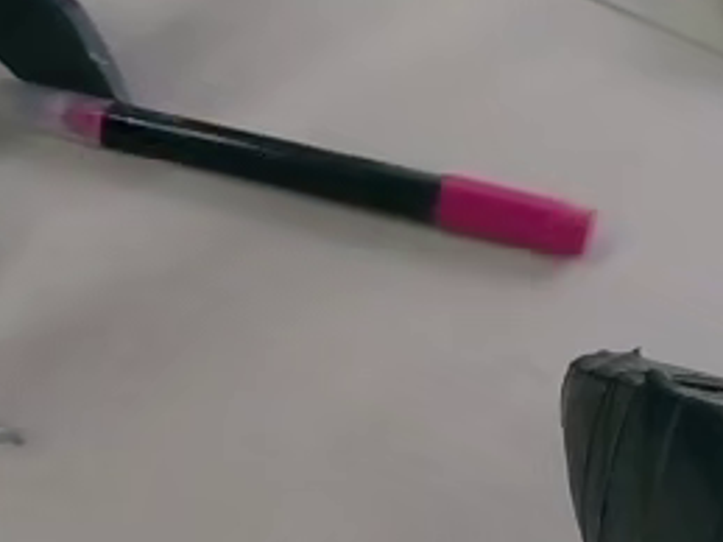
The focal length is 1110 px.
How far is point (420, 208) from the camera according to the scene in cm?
24.2

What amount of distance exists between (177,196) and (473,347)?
0.075 meters

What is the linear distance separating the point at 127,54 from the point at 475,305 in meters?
0.122

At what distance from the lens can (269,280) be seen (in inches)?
9.05

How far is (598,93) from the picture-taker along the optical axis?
0.288m

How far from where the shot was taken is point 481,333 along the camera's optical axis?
0.732ft

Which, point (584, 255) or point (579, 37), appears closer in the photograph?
point (584, 255)

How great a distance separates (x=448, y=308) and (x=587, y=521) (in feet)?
0.415

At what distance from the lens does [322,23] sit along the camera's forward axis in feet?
1.003

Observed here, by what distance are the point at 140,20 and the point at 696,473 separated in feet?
0.823

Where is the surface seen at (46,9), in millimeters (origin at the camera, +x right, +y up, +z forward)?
(-77, 64, 262)

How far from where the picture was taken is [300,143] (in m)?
0.264

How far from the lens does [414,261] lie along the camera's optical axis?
9.34 inches

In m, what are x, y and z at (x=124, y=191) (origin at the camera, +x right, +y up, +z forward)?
(-0.054, 0.018, 0.247)

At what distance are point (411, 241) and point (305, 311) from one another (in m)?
0.031

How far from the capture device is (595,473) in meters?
0.101

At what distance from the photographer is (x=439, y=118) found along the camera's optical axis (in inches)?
10.83

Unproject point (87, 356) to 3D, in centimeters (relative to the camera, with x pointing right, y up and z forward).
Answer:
(-5.3, -1.7, 21.0)

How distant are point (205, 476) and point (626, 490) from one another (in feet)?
0.365
